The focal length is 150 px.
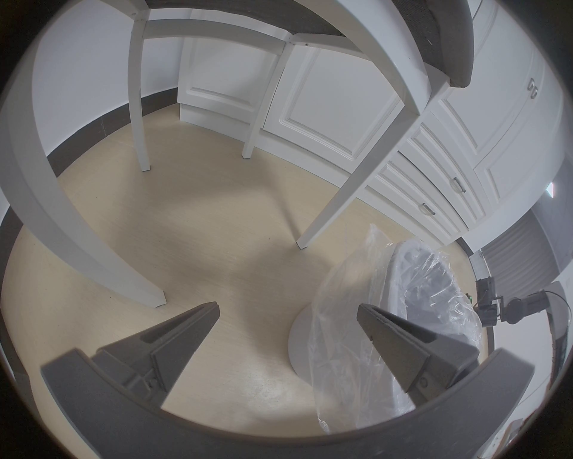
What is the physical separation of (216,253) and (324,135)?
50.2cm

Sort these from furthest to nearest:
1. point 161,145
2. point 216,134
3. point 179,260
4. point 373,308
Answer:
1. point 216,134
2. point 161,145
3. point 179,260
4. point 373,308

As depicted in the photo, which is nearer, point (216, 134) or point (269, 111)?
point (269, 111)

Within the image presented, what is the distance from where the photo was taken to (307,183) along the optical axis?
56.5 centimetres

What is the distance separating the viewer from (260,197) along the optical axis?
0.435 metres

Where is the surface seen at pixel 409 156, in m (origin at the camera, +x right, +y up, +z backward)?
(0.449, 0.266, -0.436)

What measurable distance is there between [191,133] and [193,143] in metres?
0.085

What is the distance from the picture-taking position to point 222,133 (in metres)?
0.548

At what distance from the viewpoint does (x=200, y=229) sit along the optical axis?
1.030ft

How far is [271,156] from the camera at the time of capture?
576mm

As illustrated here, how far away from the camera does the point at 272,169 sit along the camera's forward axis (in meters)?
0.529

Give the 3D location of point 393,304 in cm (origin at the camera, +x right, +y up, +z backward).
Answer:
(7.7, -5.4, -9.0)

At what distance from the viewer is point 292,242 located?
1.280ft

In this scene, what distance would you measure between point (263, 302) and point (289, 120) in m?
0.549

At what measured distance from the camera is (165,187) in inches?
13.01

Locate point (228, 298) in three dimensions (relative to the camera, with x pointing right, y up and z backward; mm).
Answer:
(-108, -128, -263)

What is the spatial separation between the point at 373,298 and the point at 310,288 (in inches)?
9.85

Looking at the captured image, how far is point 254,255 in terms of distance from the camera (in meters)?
0.332

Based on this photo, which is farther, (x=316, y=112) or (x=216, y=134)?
(x=216, y=134)

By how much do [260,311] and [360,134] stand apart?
589 millimetres

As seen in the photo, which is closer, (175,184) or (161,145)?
(175,184)

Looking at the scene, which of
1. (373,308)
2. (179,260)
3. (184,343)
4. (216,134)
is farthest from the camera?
(216,134)

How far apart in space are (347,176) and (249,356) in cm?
65.1
